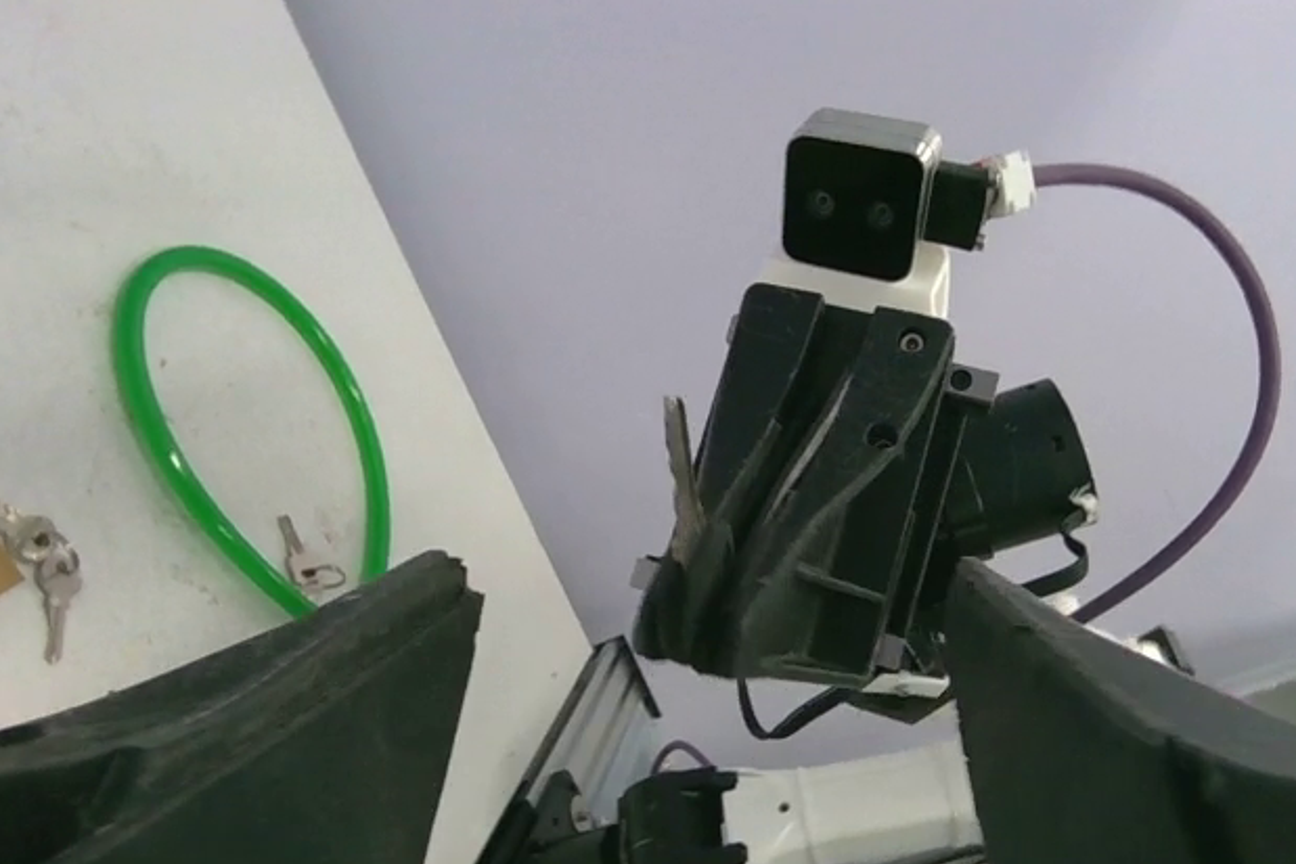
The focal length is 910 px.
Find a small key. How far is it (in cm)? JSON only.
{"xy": [55, 570], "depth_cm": 36.2}
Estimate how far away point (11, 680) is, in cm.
33.3
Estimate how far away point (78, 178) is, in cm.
44.6
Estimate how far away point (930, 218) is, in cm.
26.8
